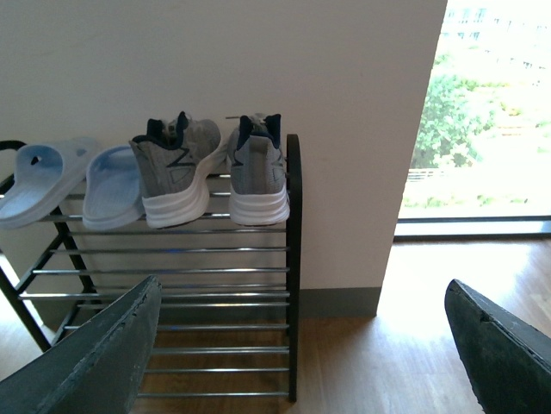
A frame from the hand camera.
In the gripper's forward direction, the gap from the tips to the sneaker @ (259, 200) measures 29.8 cm.
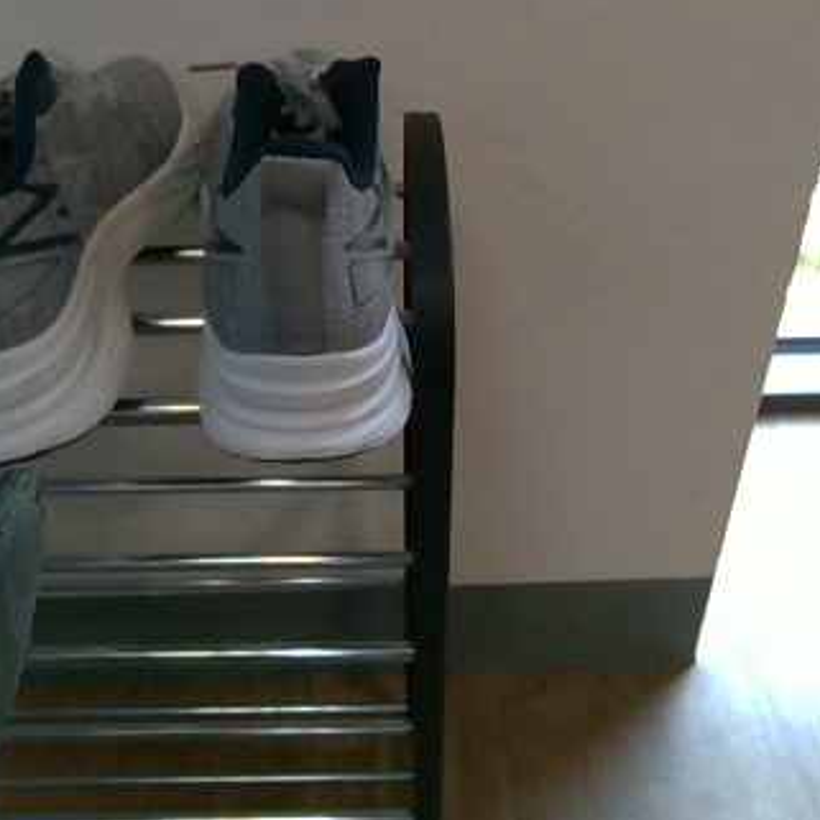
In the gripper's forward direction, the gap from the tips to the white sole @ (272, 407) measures 21.9 cm.
